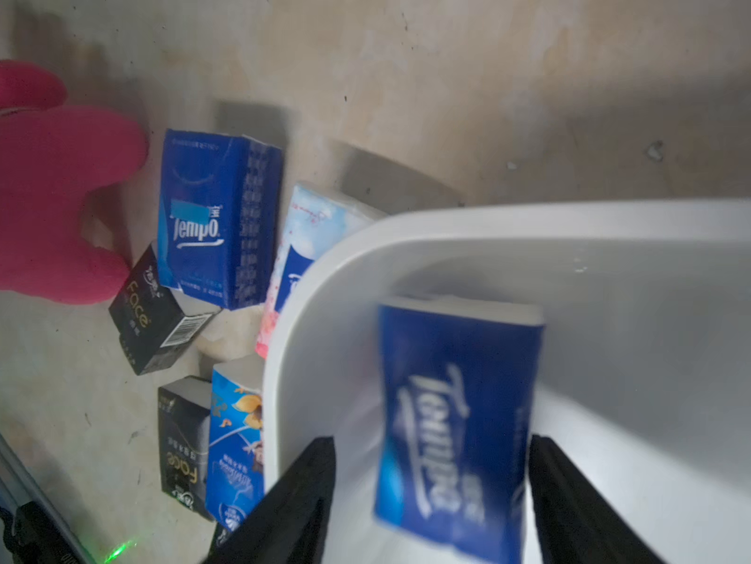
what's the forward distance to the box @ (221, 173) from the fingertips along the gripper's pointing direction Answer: Something like 7.4 centimeters.
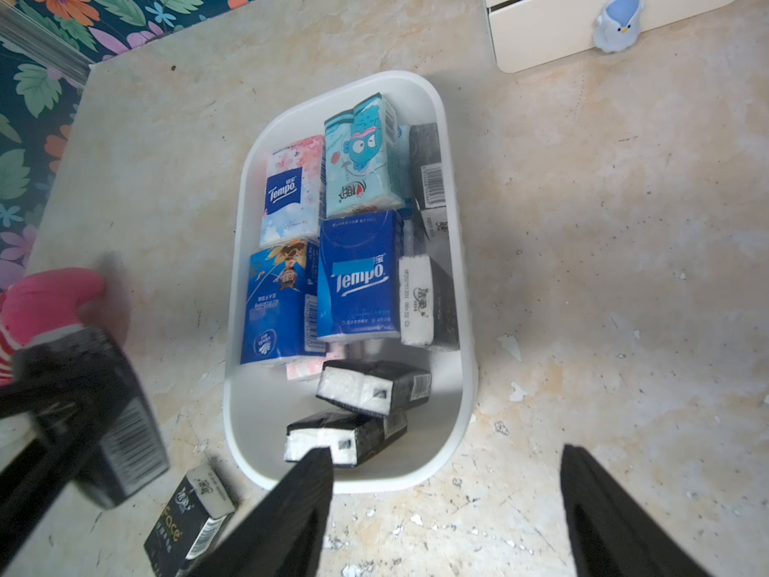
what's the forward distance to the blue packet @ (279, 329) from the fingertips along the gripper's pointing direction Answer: Something like 10.5 centimeters.
